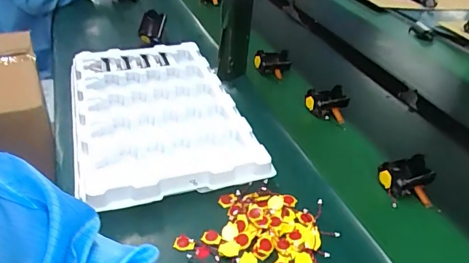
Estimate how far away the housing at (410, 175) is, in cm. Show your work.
Opposite edges: (381, 186), (435, 172)
True size ≈ 8.2 cm
Size in pixels = √((435 - 381)² + (186 - 172)²) = 56 px
Focal length ≈ 430 px
Depth = focal length · true size / size in pixels = 430 · 8.2 / 56 = 63.0 cm
